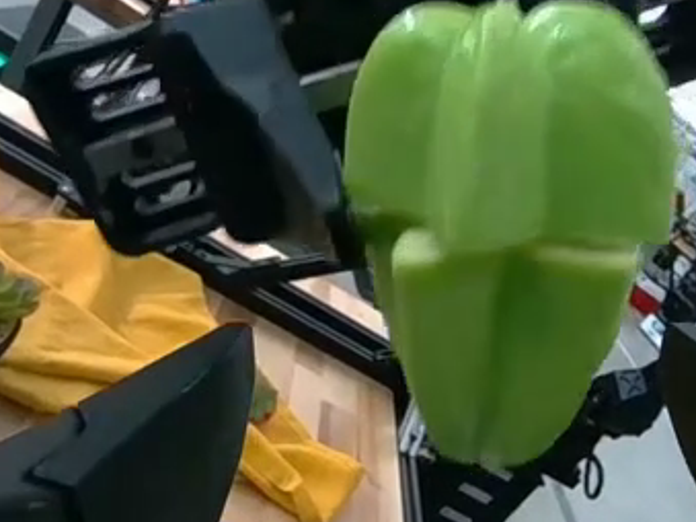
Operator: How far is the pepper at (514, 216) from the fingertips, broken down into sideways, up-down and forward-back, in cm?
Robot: 0.3 right, then 2.9 up, then 1.4 back
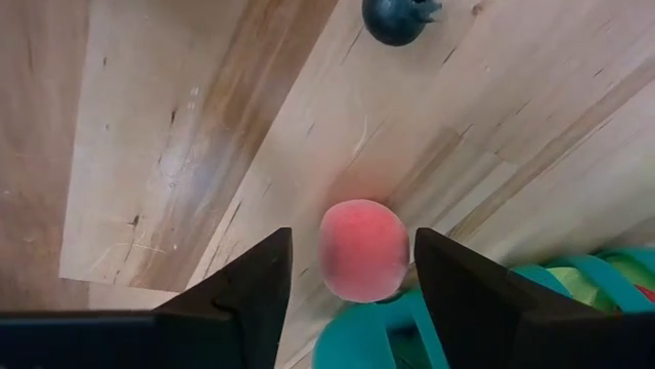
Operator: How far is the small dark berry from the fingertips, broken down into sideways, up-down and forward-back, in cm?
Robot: 0.4 right, then 6.5 up, then 2.3 back
